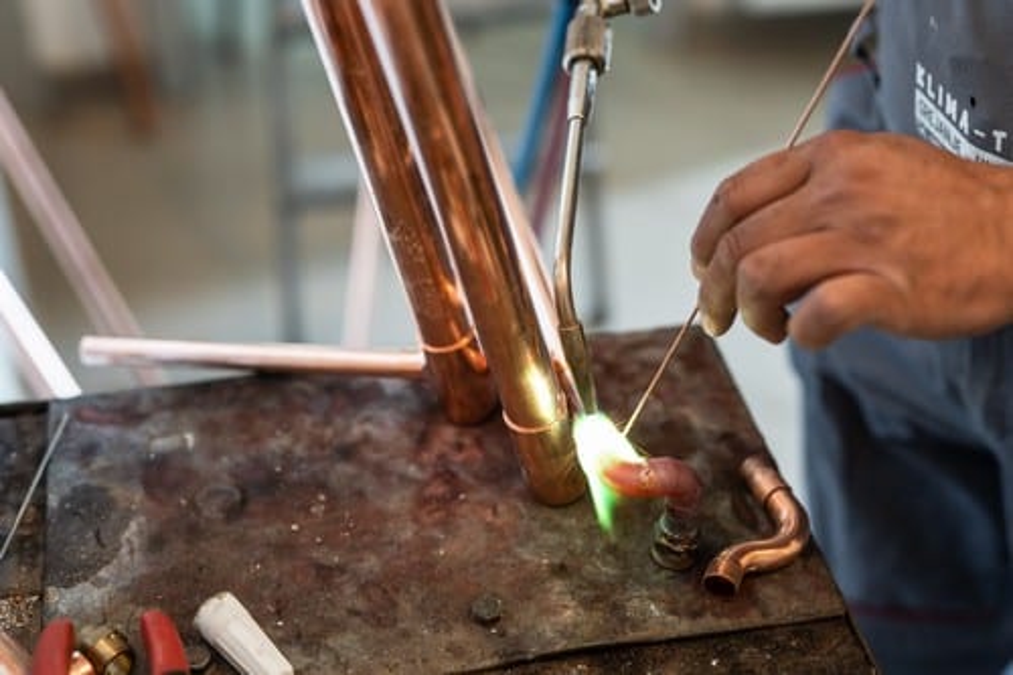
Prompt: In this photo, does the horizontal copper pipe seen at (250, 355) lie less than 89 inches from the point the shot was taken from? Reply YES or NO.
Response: YES

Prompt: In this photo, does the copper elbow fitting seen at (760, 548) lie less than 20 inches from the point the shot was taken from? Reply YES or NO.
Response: NO

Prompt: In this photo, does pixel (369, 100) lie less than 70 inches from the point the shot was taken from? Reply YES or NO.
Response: YES

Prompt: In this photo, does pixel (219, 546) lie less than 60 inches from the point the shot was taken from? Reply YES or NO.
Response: YES

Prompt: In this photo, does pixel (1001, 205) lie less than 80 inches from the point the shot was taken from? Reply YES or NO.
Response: YES

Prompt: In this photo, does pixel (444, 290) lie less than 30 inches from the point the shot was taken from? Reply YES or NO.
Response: NO

